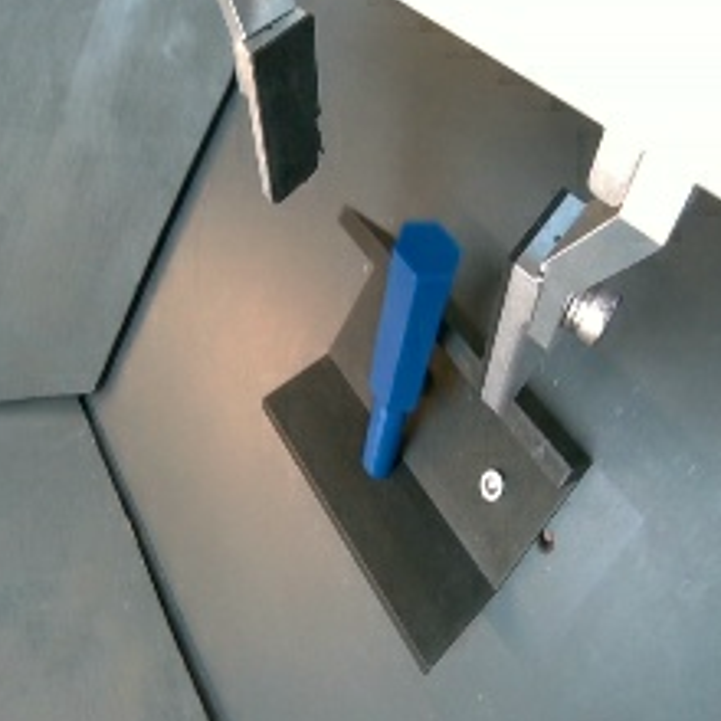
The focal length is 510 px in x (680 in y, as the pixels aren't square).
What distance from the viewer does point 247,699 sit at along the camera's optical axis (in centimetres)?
29.4

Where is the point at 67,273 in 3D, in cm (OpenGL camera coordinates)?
(-20.4, 4.5, -35.2)

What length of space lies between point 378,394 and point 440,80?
129 millimetres

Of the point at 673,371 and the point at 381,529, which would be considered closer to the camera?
the point at 673,371

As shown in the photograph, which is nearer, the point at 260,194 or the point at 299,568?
the point at 299,568

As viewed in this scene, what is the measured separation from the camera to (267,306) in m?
0.304

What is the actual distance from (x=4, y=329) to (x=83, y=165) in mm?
112

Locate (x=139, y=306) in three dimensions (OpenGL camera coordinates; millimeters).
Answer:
(-160, 29, -369)

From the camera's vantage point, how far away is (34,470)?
364 millimetres

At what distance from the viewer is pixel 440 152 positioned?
0.823 ft

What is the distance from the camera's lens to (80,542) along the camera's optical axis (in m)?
0.343

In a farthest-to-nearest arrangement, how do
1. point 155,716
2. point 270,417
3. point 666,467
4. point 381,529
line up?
point 155,716 > point 270,417 > point 381,529 > point 666,467

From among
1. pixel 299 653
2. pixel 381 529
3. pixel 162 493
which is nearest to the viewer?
pixel 381 529

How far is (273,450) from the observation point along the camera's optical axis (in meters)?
0.295

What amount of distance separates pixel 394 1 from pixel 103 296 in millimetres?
244

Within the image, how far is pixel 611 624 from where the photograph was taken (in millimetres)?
199

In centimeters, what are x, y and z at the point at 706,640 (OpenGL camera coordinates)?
(12.6, -7.6, -18.3)

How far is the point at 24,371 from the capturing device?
372 mm

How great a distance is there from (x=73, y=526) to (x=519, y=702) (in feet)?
0.977

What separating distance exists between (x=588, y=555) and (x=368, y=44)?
218 mm

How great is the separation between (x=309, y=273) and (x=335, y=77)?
0.083 meters

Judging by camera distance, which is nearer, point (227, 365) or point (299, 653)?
point (299, 653)

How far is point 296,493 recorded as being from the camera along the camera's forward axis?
0.932 feet
